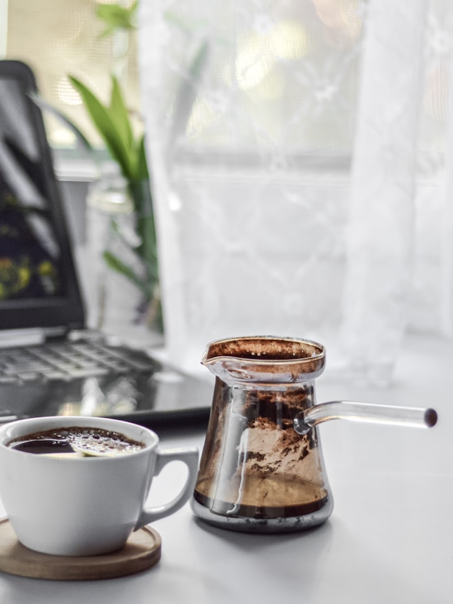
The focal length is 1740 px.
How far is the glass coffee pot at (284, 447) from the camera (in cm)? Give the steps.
Edge pixels: (208, 424), (436, 424)
Actual size ≈ 12.6 cm
Apparent size = 436 - 208 = 228 px
Depth = focal length · actual size / apparent size = 1740 · 12.6 / 228 = 96.2 cm
